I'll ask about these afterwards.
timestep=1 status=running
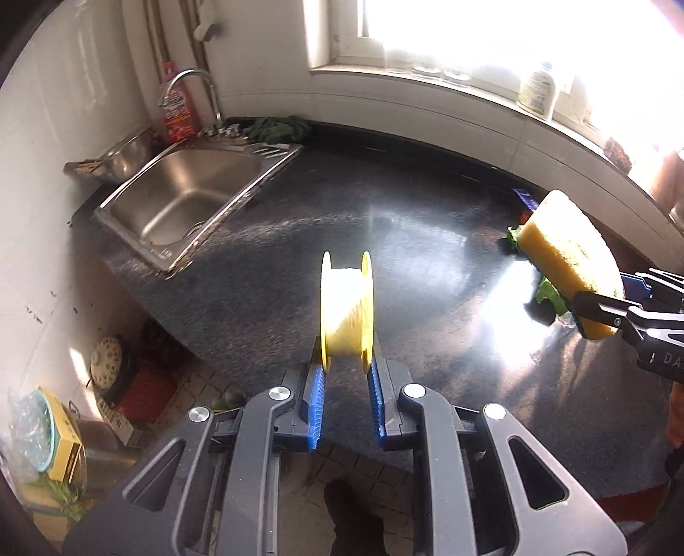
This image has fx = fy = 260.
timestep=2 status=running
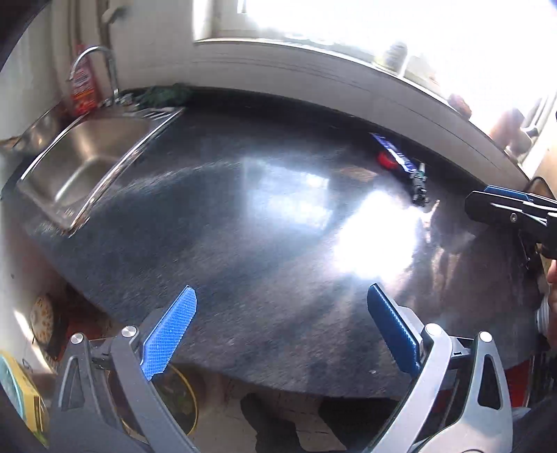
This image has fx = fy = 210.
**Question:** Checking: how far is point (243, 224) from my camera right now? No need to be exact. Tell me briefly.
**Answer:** Maybe 28 centimetres.

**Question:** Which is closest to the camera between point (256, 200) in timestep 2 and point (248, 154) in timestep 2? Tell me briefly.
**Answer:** Point (256, 200) in timestep 2 sits closer.

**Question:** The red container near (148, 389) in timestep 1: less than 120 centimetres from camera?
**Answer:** Yes.

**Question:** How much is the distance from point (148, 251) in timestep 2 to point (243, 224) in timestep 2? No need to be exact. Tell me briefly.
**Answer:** That's roughly 13 centimetres.

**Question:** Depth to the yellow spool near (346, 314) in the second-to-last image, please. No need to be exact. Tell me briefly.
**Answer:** I'd estimate 10 centimetres.

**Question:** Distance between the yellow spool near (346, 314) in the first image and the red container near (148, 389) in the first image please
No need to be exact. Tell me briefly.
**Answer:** That's roughly 112 centimetres.

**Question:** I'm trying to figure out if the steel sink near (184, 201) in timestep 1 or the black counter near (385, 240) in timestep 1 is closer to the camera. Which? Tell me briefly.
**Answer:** I'd say the black counter.

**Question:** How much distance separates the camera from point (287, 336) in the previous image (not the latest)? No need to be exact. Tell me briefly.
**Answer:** The camera is 29 centimetres from point (287, 336) in the previous image (not the latest).

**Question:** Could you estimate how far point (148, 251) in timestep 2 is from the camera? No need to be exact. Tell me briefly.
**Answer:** The camera is 23 centimetres from point (148, 251) in timestep 2.

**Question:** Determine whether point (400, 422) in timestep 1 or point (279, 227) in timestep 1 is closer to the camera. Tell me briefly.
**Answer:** Should be point (400, 422) in timestep 1.

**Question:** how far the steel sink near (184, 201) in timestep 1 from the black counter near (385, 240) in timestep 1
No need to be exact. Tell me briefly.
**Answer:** About 69 centimetres apart.

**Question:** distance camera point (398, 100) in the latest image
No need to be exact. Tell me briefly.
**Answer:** Its depth is about 38 centimetres.

